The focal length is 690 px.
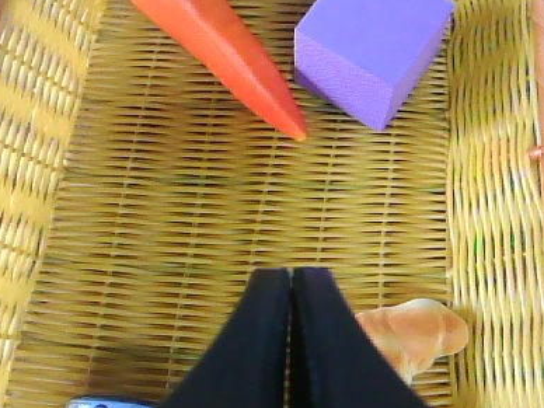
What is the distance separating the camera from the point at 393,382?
0.08 meters

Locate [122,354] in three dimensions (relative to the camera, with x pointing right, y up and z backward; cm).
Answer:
(-7.4, -7.4, -35.3)

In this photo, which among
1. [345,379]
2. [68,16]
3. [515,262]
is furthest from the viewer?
[68,16]

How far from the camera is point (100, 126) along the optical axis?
15.29 inches

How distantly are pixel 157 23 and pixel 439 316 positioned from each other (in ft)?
0.70

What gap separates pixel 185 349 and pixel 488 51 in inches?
8.96

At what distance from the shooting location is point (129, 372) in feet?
1.15

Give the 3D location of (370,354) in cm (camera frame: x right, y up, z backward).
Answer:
(1.2, -1.8, -8.5)

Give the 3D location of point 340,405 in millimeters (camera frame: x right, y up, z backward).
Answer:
(7, -21, -73)

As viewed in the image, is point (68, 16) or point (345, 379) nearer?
point (345, 379)

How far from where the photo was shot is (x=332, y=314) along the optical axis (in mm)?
94

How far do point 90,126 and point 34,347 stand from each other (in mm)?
120

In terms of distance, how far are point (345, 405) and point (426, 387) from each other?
29.0 centimetres

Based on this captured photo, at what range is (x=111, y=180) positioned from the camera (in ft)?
1.25

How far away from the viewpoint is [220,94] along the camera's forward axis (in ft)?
1.30

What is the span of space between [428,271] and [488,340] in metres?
0.05

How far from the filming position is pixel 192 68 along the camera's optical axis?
0.40 metres

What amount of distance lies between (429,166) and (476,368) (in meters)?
0.11

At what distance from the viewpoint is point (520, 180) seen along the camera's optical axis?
337 mm

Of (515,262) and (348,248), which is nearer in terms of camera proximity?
(515,262)

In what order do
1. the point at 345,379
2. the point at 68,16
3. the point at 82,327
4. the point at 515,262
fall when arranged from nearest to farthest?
1. the point at 345,379
2. the point at 515,262
3. the point at 82,327
4. the point at 68,16

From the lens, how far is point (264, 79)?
367 mm

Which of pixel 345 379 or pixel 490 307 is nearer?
pixel 345 379
